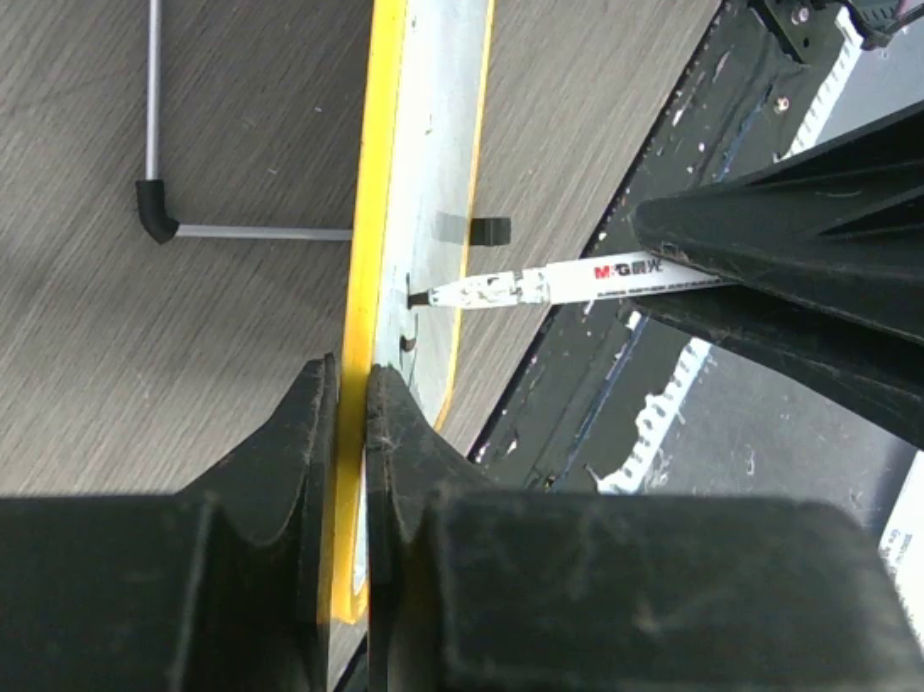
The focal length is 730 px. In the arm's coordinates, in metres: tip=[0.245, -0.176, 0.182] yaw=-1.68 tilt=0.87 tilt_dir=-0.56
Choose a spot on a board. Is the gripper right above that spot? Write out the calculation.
Board: pixel (396, 149)
Where the gripper would land: (161, 293)
Gap right in the picture ~ 0.003 m
Gap up in the picture ~ 0.045 m
Picture right, in the arm's axes = (cos(yaw), sin(yaw)) = (cos(-1.68), sin(-1.68)) = (-0.109, -0.994)
Picture up, in the arm's axes = (-sin(yaw), cos(yaw)) = (0.994, -0.109)
Move = gap right * picture right + gap up * picture up = 0.003 * (-0.109, -0.994) + 0.045 * (0.994, -0.109) = (0.044, -0.008) m
Goal = tip + move = (0.245, -0.176) + (0.044, -0.008) = (0.289, -0.184) m
Length of the move = sqrt(0.044**2 + (-0.008)**2) = 0.045 m
Lined up (within 0.02 m)? 0.045 >= 0.02, so no
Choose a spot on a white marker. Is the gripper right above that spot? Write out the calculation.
White marker: pixel (635, 273)
Where the gripper would land: (161, 293)
Gap right in the picture ~ 0.068 m
Gap up in the picture ~ 0.020 m
Picture right, in the arm's axes = (cos(yaw), sin(yaw)) = (cos(-1.68), sin(-1.68)) = (-0.109, -0.994)
Picture up, in the arm's axes = (-sin(yaw), cos(yaw)) = (0.994, -0.109)
Move = gap right * picture right + gap up * picture up = 0.068 * (-0.109, -0.994) + 0.020 * (0.994, -0.109) = (0.012, -0.070) m
Goal = tip + move = (0.245, -0.176) + (0.012, -0.070) = (0.257, -0.246) m
Length of the move = sqrt(0.012**2 + (-0.070)**2) = 0.071 m
Lined up (within 0.02 m)? 0.071 >= 0.02, so no
